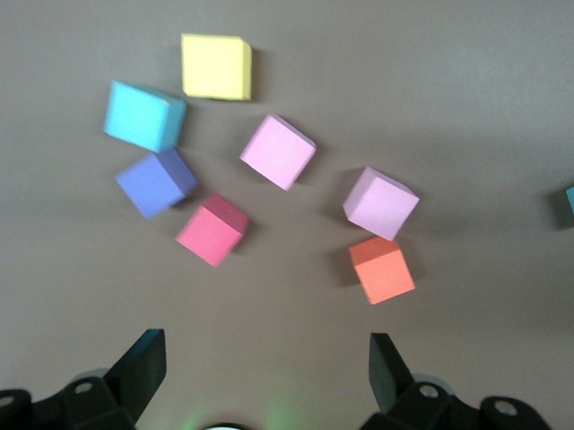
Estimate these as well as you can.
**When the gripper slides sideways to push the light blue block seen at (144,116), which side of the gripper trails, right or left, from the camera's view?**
right

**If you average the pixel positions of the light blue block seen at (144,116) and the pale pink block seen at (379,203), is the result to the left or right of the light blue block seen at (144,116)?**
right

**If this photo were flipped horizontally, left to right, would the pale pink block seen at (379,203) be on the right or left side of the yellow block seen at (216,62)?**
left

